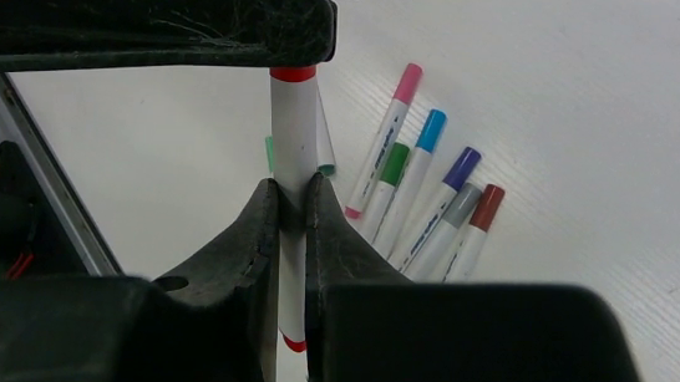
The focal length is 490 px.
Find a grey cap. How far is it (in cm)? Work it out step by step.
Location: (466, 199)
Endpoints: (450, 223), (475, 186)
Apparent size = sqrt((475 - 450)^2 + (223 - 186)^2) = 45 px
Actual size: about 3.0 cm
Depth = focal length * actual size / apparent size = 490 * 3.0 / 45 = 32.7 cm
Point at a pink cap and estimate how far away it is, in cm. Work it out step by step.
Location: (407, 85)
Endpoints: (401, 100), (417, 65)
Apparent size = sqrt((417 - 401)^2 + (100 - 65)^2) = 38 px
Actual size: about 2.9 cm
Depth = focal length * actual size / apparent size = 490 * 2.9 / 38 = 37.4 cm
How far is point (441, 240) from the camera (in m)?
0.323
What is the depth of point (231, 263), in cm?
8.4
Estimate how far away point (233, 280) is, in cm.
7.5
